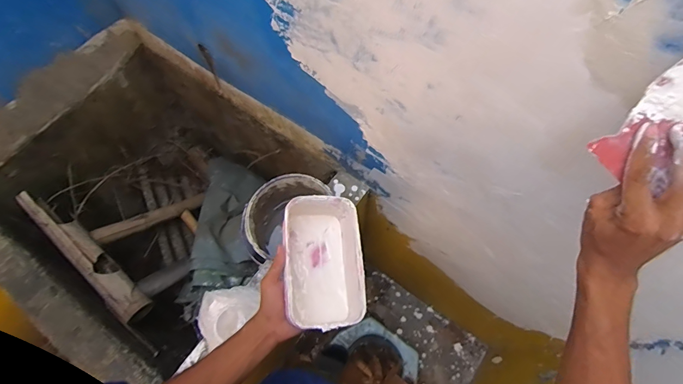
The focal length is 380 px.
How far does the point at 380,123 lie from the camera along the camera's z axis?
0.706 metres

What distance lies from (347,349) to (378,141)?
106.2cm

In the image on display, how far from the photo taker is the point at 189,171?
172.2cm

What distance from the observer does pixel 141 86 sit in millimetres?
1339

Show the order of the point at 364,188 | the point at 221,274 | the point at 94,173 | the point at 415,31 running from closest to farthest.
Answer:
1. the point at 415,31
2. the point at 364,188
3. the point at 221,274
4. the point at 94,173

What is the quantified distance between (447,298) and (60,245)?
1.364m

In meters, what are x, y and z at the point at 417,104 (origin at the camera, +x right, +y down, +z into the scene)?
(0.116, -0.133, 0.578)

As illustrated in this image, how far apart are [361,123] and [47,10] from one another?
863 millimetres

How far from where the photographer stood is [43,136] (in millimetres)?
1085

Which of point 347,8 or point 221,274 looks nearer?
point 347,8

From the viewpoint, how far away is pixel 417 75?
20.96 inches

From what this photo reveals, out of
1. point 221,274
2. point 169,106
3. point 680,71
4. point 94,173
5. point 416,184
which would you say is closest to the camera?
point 680,71

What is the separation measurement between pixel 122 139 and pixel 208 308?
0.853 m

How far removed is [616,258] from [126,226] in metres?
1.239

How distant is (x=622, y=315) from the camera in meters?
0.368

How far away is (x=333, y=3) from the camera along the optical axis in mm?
527

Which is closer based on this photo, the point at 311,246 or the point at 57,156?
the point at 311,246

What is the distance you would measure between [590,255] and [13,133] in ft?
4.272

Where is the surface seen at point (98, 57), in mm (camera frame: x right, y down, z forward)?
(-702, -390, 1101)

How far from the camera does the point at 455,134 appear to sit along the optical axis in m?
0.582

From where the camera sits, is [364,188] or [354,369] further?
[354,369]

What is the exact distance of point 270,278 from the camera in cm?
56.6

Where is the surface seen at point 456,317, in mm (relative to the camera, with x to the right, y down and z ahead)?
(479, 525, 1578)
